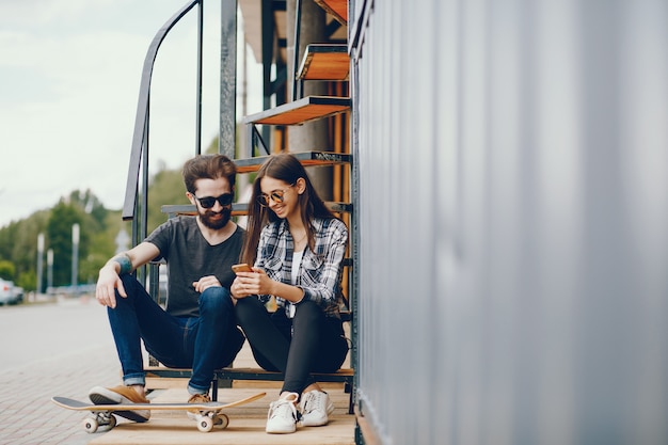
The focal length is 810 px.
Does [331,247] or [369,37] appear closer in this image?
[369,37]

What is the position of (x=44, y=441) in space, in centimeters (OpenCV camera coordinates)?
(-144, 109, 404)

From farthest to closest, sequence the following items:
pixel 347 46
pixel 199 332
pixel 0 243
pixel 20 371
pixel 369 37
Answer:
pixel 0 243
pixel 20 371
pixel 347 46
pixel 199 332
pixel 369 37

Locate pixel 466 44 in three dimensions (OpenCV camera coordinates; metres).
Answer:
(0.23, -0.31, 1.43)

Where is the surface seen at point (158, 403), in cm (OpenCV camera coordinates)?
(-76, 78, 351)

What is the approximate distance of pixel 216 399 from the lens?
3828 mm

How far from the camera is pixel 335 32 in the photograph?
31.1 ft

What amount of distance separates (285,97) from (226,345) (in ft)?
40.1

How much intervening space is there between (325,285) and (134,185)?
120cm

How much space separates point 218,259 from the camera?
399cm

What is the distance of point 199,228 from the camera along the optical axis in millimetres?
4023

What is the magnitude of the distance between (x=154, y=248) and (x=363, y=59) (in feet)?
4.60

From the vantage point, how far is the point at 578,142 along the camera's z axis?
1.08m

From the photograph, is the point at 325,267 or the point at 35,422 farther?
the point at 35,422

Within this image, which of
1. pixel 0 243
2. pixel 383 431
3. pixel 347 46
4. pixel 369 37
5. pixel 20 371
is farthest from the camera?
pixel 0 243

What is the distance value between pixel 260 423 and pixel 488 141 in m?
2.49

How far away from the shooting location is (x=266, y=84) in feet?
26.7

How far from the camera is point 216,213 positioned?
392 cm

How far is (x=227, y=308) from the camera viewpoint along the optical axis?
354cm

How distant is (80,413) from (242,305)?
227 cm

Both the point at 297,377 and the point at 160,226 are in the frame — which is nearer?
the point at 297,377

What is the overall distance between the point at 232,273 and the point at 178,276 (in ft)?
0.92

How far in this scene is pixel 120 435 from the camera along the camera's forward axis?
3215mm
